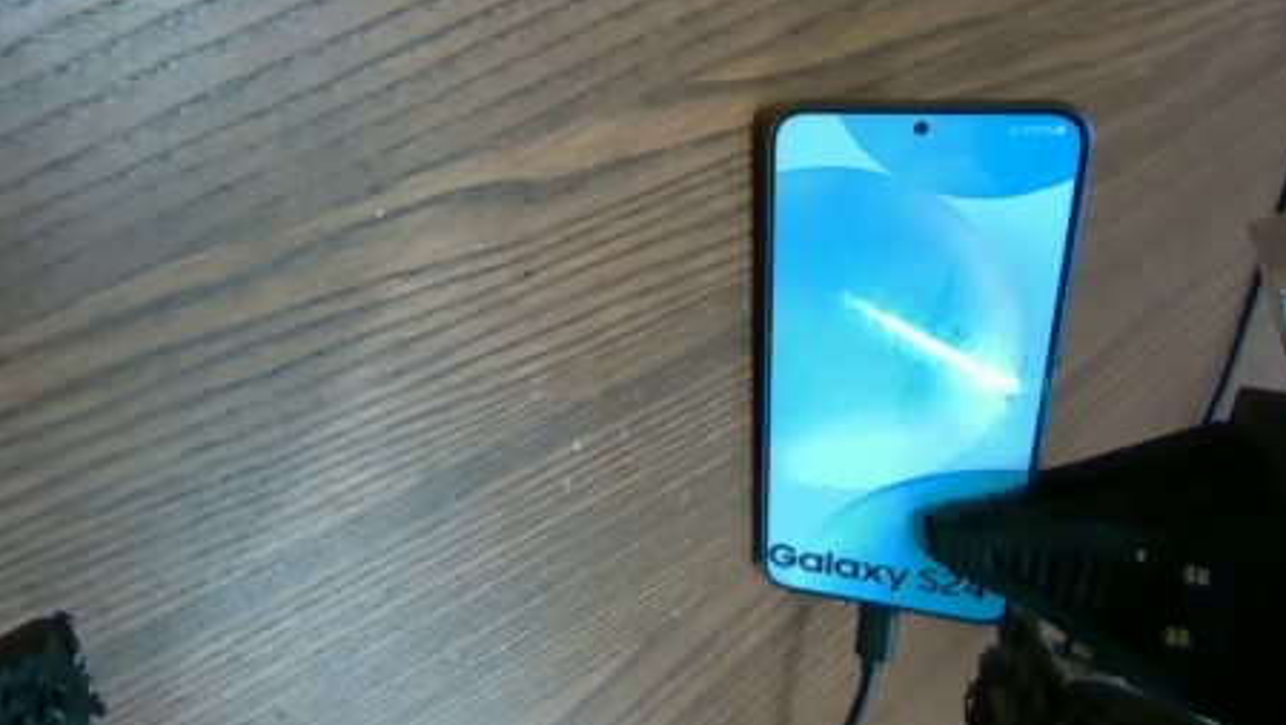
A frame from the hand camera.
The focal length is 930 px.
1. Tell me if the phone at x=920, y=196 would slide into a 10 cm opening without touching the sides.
yes
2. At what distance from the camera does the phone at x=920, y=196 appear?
approx. 23.7 cm
